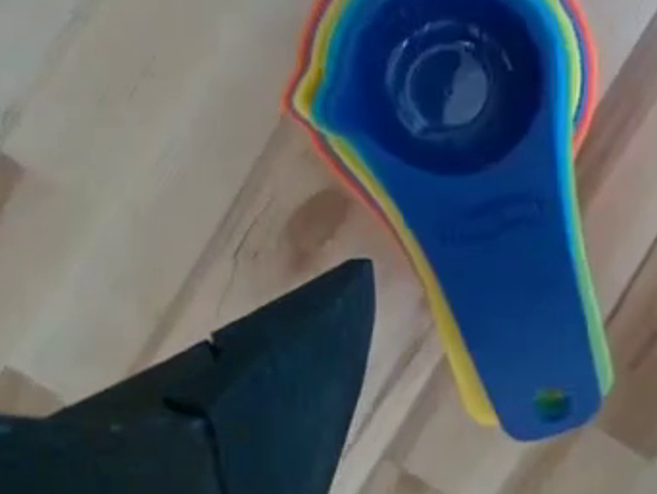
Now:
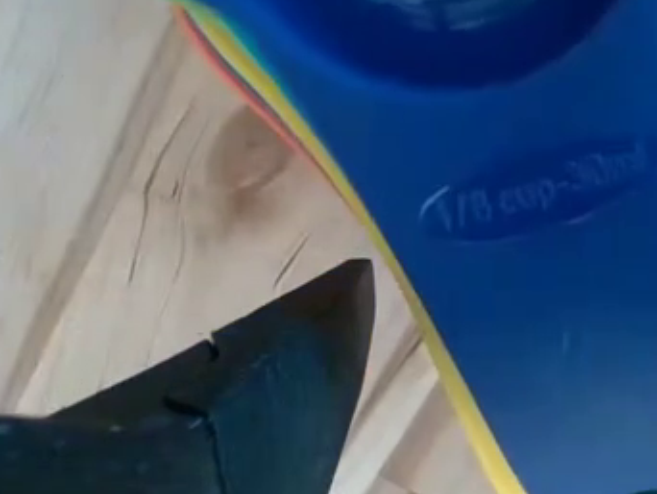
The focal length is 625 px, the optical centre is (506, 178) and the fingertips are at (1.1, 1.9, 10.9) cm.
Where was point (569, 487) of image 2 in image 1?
[508, 385]
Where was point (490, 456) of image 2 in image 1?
[468, 381]
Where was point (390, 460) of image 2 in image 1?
[392, 441]
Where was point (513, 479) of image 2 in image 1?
[482, 392]
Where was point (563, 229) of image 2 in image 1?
[501, 237]
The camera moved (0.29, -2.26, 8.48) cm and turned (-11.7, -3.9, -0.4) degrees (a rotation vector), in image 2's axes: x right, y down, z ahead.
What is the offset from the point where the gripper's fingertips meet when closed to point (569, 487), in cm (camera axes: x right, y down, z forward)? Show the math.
Same point in image 1: (508, 385)
Lens distortion: small
Corrected for the turn = (508, 385) rotated by (11.7, 3.9, 0.4) degrees = (549, 251)
Parallax in y = 251 - 487 = -236 px
Pixels from centre = 251 - 178 = 73 px
Depth = (focal length × move down - pixels from centre × move ahead) / parallax = (625 × (-2.26) - 73 × 8.48) / (-236) = (-1412.5 - 619.04) / (-236) = -2031.54 / (-236) = 8.6 cm
Right of the camera = (x - centre x) × depth / focal length = (569 - 506) × 8.6 / 625 = 0.9 cm
Down from the camera = (y - centre y) × depth / focal length = (487 - 178) × 8.6 / 625 = 4.3 cm
From the fingertips = (right, down, depth) - fingertips = (0.9, 4.3, 8.6) - (1.1, 1.9, 10.9) = (-0.2, 2.4, -2.3) cm
Between the fingers? maybe
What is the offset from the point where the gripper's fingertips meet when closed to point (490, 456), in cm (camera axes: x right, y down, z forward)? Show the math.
Same point in image 1: (468, 381)
Lens distortion: small
Corrected for the turn = (468, 381) rotated by (11.7, 3.9, 0.4) degrees = (511, 247)
Parallax in y = 247 - 456 = -209 px
Pixels from centre = 247 - 178 = 69 px
Depth = (focal length × move down - pixels from centre × move ahead) / parallax = (625 × (-2.26) - 69 × 8.48) / (-209) = (-1412.5 - 585.12) / (-209) = -1997.62 / (-209) = 9.6 cm
Right of the camera = (x - centre x) × depth / focal length = (490 - 506) × 9.6 / 625 = -0.2 cm
Down from the camera = (y - centre y) × depth / focal length = (456 - 178) × 9.6 / 625 = 4.3 cm
From the fingertips = (right, down, depth) - fingertips = (-0.2, 4.3, 9.6) - (1.1, 1.9, 10.9) = (-1.3, 2.4, -1.3) cm
Between the fingers? no
